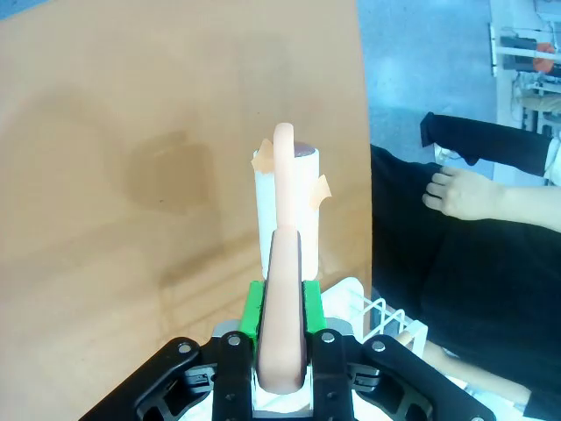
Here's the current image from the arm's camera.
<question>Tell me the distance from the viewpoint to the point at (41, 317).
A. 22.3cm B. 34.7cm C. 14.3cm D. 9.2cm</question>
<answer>A</answer>
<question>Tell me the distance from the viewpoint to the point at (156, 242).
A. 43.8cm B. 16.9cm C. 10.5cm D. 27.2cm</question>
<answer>D</answer>
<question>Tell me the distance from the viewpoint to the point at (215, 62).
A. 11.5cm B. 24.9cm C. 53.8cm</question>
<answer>B</answer>
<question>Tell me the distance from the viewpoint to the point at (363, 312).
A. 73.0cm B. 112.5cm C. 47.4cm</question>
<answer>C</answer>
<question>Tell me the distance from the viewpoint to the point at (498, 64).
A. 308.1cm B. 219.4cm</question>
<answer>B</answer>
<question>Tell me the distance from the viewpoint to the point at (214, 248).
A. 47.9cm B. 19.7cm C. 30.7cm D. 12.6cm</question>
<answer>C</answer>
